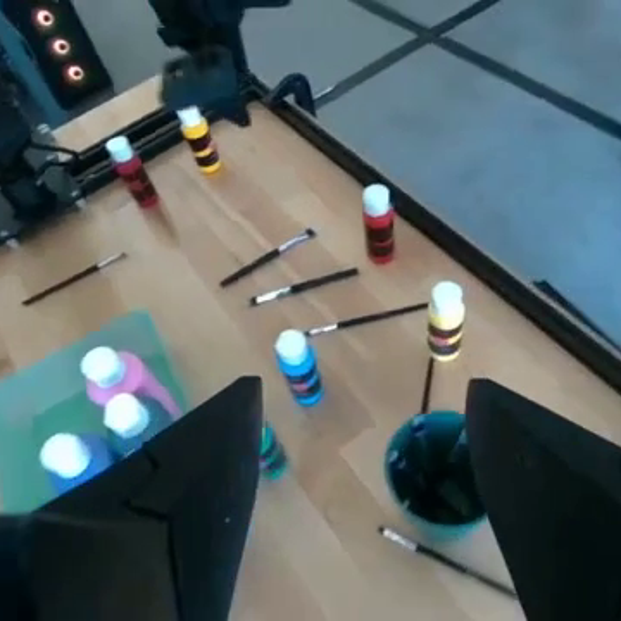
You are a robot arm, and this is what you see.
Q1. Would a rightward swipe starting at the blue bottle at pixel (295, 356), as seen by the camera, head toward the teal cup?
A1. Yes

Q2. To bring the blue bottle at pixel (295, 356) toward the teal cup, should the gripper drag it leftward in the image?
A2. No

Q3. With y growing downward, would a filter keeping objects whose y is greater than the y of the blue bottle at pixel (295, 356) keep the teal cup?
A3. Yes

